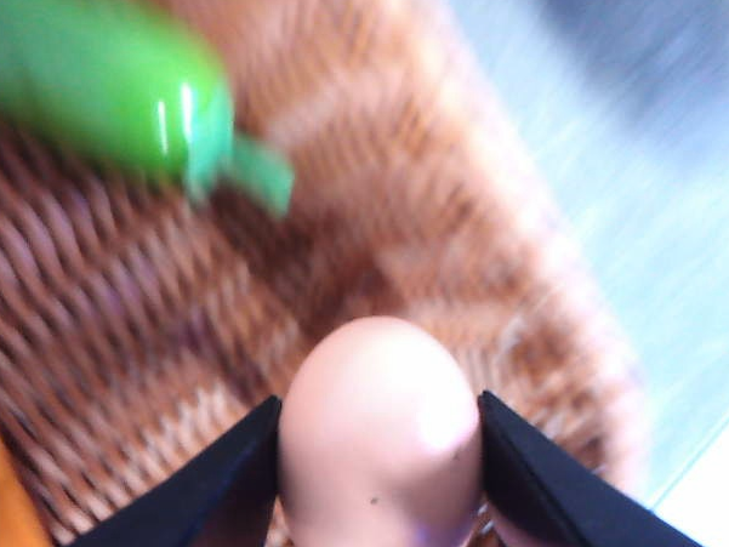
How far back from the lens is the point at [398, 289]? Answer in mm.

~150 mm.

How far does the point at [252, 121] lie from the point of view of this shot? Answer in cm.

~14.1 cm.

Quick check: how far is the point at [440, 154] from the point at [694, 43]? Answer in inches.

~6.7 in.

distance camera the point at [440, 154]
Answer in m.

~0.122 m.

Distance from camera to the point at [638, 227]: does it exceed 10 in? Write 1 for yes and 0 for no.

0

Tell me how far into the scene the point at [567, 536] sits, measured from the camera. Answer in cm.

~7.6 cm.

